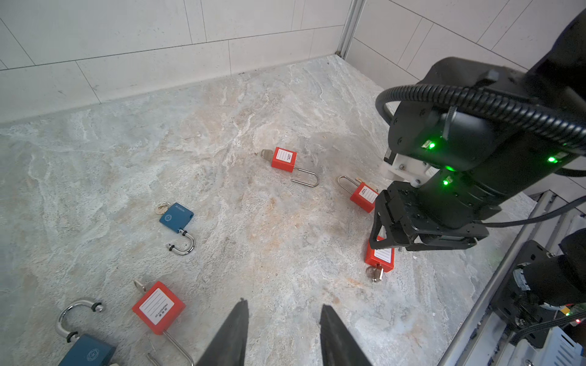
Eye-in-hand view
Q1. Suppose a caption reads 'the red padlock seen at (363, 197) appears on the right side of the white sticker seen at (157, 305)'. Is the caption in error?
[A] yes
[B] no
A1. B

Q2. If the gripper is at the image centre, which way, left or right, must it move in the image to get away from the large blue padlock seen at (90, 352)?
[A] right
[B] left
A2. A

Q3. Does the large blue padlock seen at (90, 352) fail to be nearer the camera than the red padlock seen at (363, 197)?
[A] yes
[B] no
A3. B

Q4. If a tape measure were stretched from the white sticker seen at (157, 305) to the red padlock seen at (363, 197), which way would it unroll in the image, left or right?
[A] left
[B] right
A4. B

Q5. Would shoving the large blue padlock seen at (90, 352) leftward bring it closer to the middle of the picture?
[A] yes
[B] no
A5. B

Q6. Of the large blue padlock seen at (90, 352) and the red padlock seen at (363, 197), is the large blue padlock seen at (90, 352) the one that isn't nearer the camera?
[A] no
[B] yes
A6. A

